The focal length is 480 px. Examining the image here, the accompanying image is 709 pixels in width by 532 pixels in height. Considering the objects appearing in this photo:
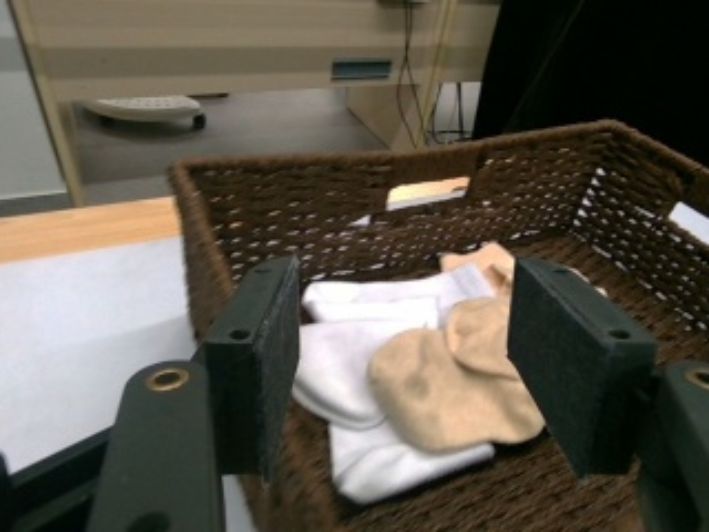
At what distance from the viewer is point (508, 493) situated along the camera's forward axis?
268 mm

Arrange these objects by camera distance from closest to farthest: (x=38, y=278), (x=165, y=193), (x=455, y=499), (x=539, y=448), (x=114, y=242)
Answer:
(x=455, y=499) < (x=539, y=448) < (x=38, y=278) < (x=114, y=242) < (x=165, y=193)

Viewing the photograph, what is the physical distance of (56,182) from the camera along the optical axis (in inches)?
55.11

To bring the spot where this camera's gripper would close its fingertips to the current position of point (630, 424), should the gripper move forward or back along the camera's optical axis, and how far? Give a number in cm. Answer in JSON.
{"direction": "back", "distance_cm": 4.1}

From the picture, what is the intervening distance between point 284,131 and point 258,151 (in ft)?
0.692

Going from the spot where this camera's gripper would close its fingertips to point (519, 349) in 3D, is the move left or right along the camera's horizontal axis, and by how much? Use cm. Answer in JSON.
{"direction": "right", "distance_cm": 2.4}

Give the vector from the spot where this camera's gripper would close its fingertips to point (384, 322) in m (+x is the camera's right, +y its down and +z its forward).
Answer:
(0.010, 0.030, 0.207)

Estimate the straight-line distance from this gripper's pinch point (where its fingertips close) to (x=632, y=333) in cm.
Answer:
5.3

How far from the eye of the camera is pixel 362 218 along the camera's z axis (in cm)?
36.3

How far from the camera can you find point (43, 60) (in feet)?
3.999

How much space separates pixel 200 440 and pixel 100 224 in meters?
0.447

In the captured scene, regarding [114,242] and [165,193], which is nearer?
[114,242]

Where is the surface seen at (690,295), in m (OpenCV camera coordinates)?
(0.277, 0.025, 0.393)

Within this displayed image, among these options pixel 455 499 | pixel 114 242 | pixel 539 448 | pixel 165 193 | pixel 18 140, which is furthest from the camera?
pixel 165 193

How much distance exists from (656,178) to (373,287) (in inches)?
10.08

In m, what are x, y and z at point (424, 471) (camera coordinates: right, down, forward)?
(0.038, 0.112, 0.261)

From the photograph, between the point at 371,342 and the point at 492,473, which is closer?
the point at 492,473

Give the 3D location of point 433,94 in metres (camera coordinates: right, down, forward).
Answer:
(0.287, -0.626, 1.750)

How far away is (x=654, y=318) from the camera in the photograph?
1.317ft

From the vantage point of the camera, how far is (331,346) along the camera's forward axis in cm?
31.1

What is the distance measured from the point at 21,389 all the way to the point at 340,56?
4.764ft

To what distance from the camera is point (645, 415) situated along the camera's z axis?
7.0 centimetres

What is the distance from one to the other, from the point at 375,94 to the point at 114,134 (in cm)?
103.8

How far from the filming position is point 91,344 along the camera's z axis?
1.062 feet

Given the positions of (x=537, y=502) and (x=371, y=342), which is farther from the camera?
(x=371, y=342)

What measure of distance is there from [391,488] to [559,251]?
0.994 feet

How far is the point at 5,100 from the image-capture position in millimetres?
1213
